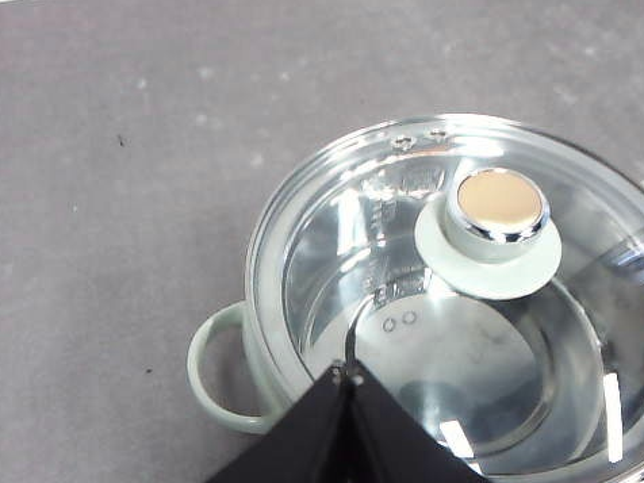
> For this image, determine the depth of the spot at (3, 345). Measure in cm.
It's about 45.3cm away.
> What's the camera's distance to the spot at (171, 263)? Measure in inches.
Roughly 19.6in.
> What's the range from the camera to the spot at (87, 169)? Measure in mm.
Close to 563mm.
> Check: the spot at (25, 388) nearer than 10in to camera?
nope
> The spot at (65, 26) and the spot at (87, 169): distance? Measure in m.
I'd say 0.232m.
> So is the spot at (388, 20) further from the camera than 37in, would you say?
nope
